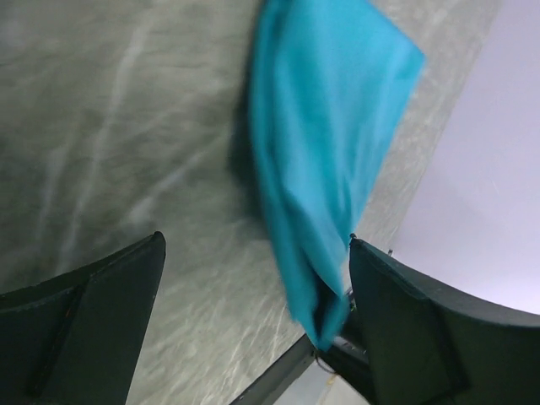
From the tips of the fingers, how far is it to the teal cloth at (336, 71)? Around 120 mm, I'd say.
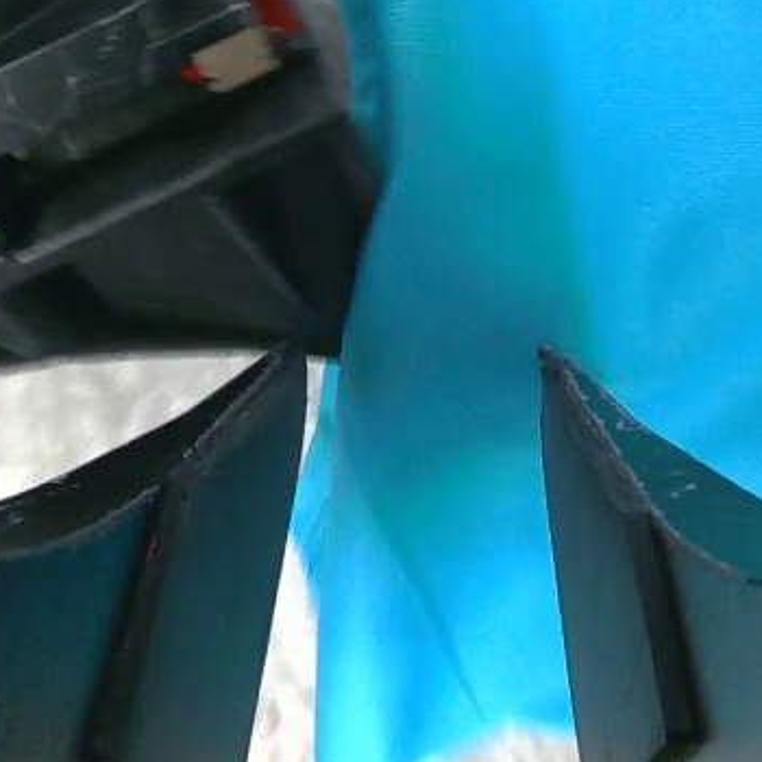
From the tips of the fingers, how far is it to the cloth at (756, 57)? Around 93 mm, I'd say.
